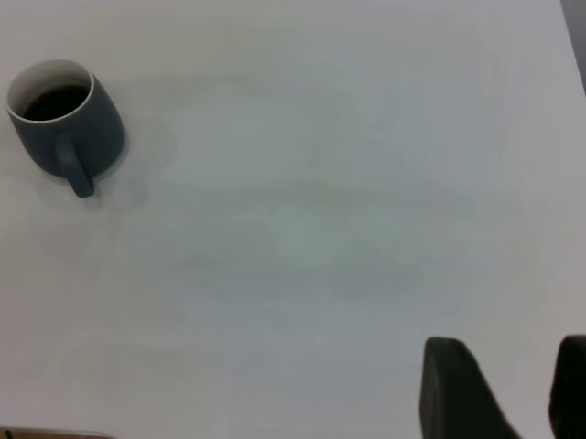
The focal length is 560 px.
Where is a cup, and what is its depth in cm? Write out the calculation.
Position in the image: (64, 114)
Endpoints: (27, 151), (110, 100)
Apparent size = √((110 − 27)² + (151 − 100)²) = 97 px
Physical size ≈ 9.1 cm
Distance = focal length × physical size / apparent size = 560 × 9.1 / 97 = 52.5 cm
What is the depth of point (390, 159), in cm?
58.1
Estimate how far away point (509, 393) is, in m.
0.46
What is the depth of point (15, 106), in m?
0.52
